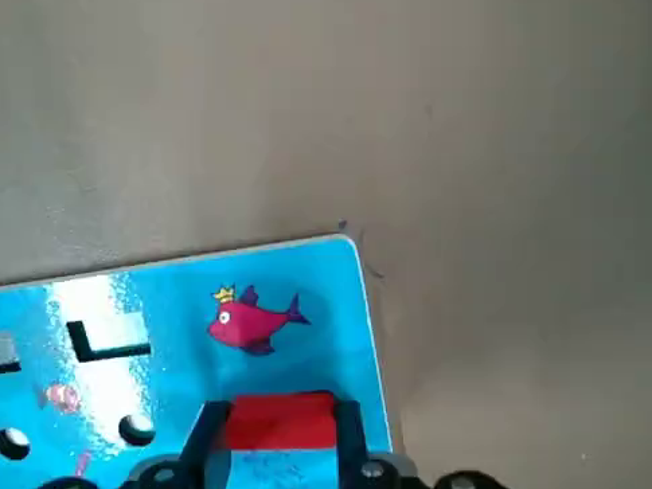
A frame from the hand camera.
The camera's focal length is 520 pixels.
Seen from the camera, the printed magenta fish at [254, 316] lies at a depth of 15.5 centimeters.
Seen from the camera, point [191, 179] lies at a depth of 15.0 centimeters.
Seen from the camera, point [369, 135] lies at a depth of 14.4 centimeters.
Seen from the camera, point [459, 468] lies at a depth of 16.8 centimeters.
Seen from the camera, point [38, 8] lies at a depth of 14.0 centimeters.
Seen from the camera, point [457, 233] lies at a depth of 14.9 centimeters.
